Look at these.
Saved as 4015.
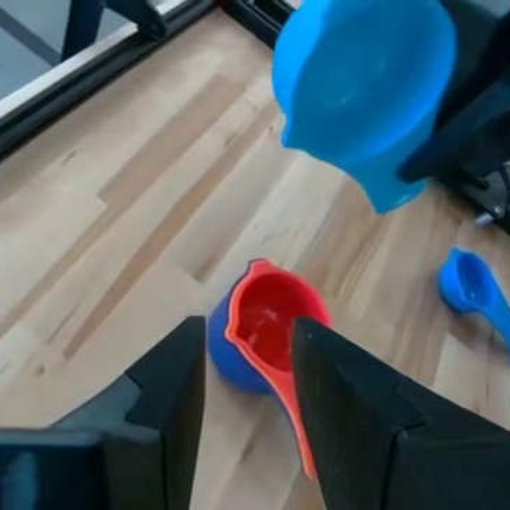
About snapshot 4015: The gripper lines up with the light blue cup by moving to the right.
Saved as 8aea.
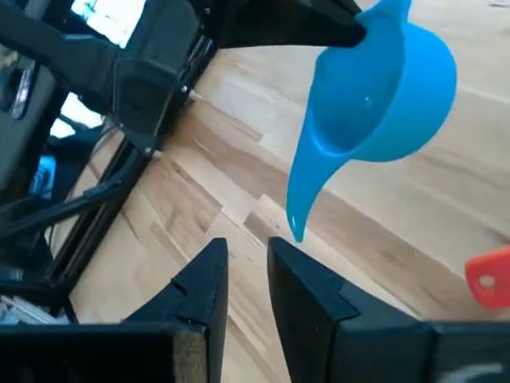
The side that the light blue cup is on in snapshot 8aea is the right.
